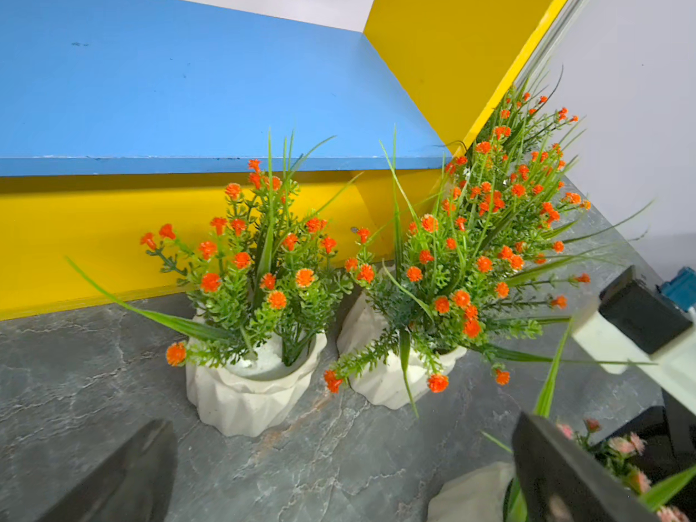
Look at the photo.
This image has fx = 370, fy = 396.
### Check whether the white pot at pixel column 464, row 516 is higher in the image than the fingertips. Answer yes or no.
No.

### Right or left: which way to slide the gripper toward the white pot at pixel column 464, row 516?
Right.

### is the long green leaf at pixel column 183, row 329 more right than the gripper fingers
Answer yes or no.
No

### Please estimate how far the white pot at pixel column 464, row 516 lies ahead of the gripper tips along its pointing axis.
7.6 centimetres forward.

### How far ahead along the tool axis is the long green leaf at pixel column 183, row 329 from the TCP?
Approximately 8.0 centimetres.

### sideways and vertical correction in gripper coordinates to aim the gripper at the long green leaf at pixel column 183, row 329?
7.4 centimetres left and 3.5 centimetres down.

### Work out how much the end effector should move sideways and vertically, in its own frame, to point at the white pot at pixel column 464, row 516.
8.5 centimetres right and 18.1 centimetres down.

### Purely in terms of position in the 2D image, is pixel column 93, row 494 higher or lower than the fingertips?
Lower.

